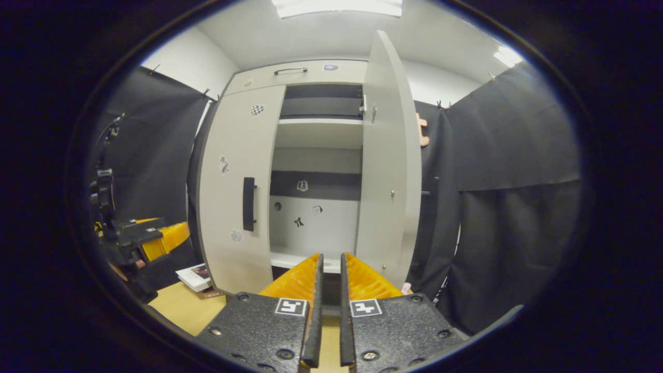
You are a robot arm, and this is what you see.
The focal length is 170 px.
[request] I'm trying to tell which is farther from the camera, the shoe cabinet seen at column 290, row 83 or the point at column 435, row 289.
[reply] The point at column 435, row 289.
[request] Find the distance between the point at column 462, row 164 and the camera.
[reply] 48.4 cm.
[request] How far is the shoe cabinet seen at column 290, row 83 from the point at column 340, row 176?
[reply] 28.4 cm.
